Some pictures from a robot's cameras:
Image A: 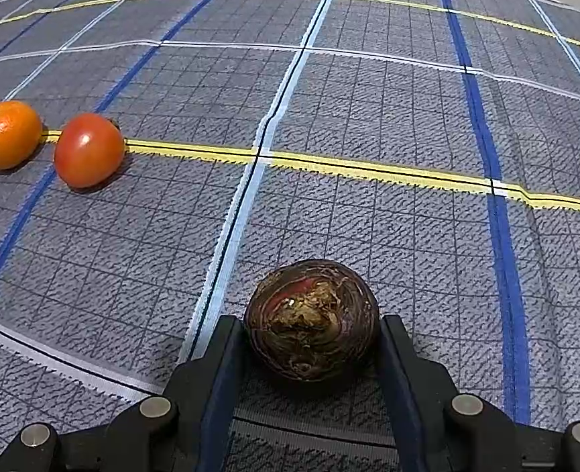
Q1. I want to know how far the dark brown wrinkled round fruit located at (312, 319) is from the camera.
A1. ~4.0 inches

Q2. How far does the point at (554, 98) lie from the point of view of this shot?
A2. ~8.1 inches

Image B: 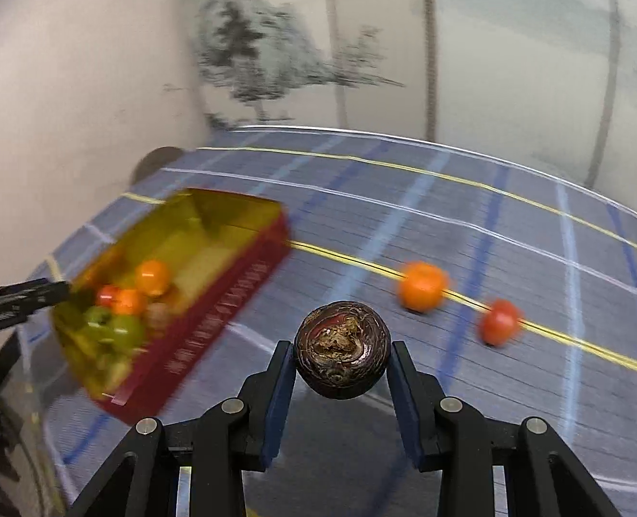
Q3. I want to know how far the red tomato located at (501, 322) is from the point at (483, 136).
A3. ~28.1 inches

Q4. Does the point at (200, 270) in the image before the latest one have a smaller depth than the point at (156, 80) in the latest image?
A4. Yes

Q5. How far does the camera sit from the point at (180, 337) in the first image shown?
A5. ~5.1 inches

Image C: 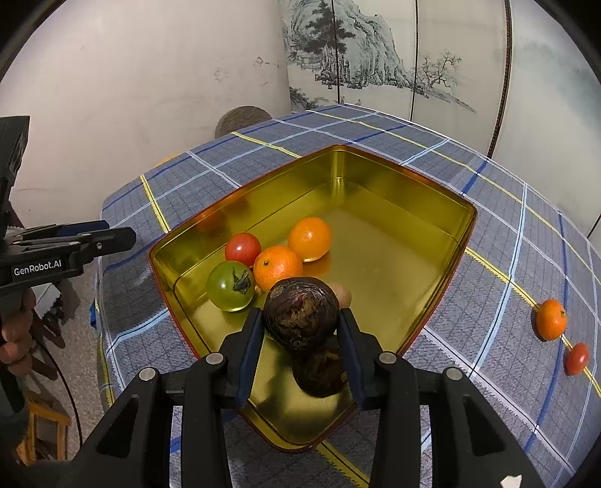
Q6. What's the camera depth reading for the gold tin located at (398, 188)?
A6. ~8.7 inches

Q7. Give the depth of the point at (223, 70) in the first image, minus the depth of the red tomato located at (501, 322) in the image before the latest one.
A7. 2.3 inches

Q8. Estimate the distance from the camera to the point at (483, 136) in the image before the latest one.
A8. ~26.5 inches

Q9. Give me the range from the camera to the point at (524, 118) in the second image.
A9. ~22.2 inches

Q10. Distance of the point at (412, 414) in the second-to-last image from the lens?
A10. ~2.8 inches

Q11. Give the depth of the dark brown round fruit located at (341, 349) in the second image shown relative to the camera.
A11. ~4.0 inches

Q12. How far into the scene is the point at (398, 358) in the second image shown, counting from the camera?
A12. ~3.9 inches

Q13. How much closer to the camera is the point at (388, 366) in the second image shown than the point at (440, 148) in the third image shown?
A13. 9.8 inches

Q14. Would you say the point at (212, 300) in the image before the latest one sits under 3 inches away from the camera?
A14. No

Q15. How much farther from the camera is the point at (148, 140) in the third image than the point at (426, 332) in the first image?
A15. 38.9 inches

